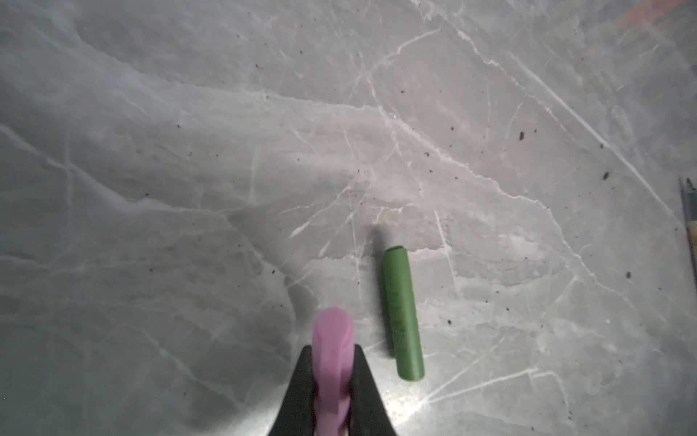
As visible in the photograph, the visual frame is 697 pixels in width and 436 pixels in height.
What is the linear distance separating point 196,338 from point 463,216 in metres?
0.16

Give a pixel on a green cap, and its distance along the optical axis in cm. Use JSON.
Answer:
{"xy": [402, 313], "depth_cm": 11.5}

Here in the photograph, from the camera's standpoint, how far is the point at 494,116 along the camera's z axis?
172 millimetres

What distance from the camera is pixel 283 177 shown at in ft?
0.40

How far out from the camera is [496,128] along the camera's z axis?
0.17 metres

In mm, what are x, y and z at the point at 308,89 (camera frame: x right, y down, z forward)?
(-14, -66, 131)

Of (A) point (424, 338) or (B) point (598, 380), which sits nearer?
(A) point (424, 338)

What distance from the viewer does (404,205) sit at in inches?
5.54

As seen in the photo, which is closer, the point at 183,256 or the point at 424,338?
the point at 183,256

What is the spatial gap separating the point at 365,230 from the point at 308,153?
1.90 inches

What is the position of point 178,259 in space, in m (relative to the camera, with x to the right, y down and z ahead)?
(-0.066, 0.015, 0.103)

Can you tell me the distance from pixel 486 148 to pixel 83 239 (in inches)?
8.68

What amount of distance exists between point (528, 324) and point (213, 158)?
21.0cm

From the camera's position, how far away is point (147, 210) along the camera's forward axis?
10.2 centimetres

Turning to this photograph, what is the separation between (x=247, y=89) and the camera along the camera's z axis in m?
0.12

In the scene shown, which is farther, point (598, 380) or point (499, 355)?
point (598, 380)

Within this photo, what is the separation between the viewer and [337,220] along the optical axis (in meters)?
0.13

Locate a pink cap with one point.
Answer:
(334, 327)

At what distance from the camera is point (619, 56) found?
23.4cm
